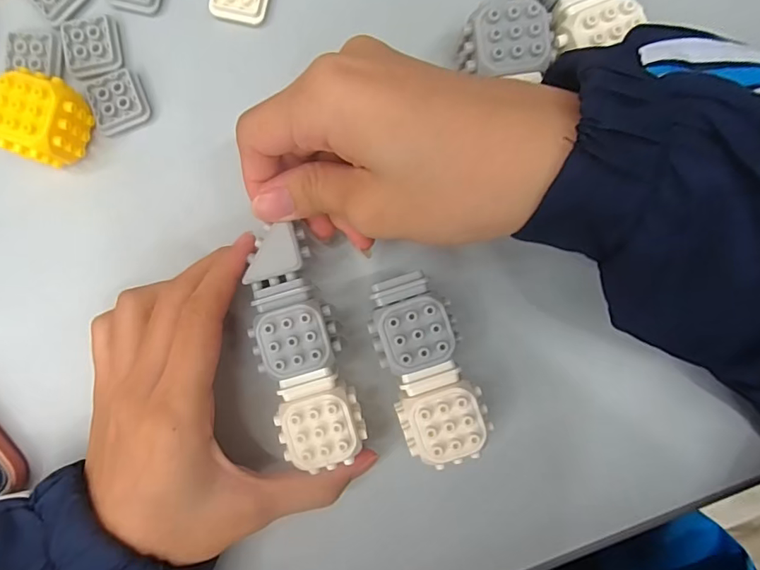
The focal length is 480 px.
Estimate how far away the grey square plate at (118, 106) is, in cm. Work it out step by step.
Edges: (107, 74), (129, 131)
True size ~ 3.0 cm
Apparent size = sqrt((129 - 107)**2 + (131 - 74)**2) = 61 px
Distance = focal length * true size / apparent size = 480 * 3.0 / 61 = 23.6 cm
